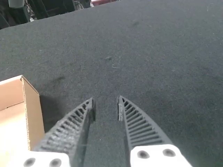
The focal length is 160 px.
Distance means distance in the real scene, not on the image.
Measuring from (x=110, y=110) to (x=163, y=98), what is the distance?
7.6 centimetres

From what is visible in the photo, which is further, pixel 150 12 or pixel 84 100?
pixel 150 12

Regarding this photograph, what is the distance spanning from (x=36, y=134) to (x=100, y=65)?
0.466ft

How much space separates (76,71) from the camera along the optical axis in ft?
0.875

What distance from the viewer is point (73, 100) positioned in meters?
0.236

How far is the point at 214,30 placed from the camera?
288 millimetres

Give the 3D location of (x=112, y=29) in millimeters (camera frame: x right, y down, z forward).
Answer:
(6, -103, 316)

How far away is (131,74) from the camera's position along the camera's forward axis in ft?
0.823

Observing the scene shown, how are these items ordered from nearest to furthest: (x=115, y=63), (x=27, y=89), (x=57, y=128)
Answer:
(x=57, y=128) → (x=27, y=89) → (x=115, y=63)

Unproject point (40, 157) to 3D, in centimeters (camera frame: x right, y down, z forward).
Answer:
(-3.5, 3.9, 8.1)

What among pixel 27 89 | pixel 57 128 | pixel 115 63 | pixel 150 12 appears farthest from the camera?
pixel 150 12

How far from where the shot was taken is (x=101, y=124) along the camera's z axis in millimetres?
212

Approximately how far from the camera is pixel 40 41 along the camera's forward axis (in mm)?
319

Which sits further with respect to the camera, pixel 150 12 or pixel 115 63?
pixel 150 12

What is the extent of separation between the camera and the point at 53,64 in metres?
0.281

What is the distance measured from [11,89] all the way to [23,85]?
31mm

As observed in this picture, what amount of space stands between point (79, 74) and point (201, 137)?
0.632 feet

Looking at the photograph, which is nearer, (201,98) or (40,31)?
(201,98)

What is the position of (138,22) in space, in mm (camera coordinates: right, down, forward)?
(58, -119, 321)

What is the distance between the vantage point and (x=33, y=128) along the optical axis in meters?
0.175

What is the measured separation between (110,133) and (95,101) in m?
0.052

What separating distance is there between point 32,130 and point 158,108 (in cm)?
15.7

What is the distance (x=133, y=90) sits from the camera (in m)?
0.235
